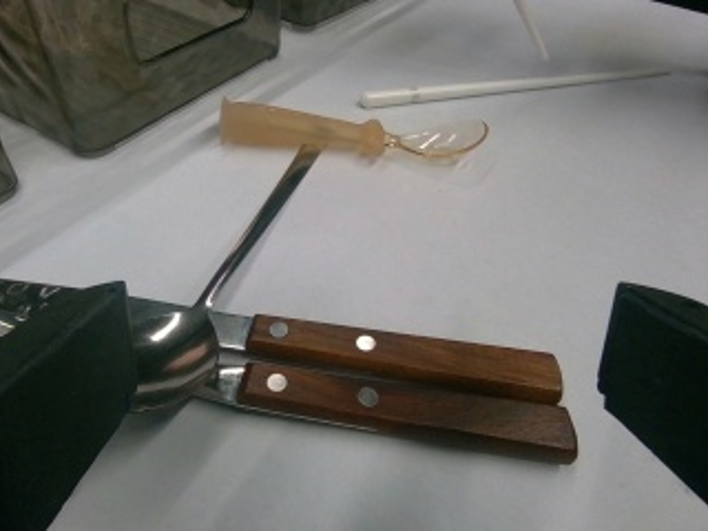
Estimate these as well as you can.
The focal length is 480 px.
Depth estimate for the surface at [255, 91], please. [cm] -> Approx. 26.6 centimeters
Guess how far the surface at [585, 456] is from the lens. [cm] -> Approx. 14.8 centimeters
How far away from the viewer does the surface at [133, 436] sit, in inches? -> Approx. 5.2 inches
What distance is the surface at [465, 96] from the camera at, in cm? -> Approx. 29.5 centimeters
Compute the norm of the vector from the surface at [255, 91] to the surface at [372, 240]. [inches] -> Approx. 5.0 inches
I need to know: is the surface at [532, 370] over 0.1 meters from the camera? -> Yes
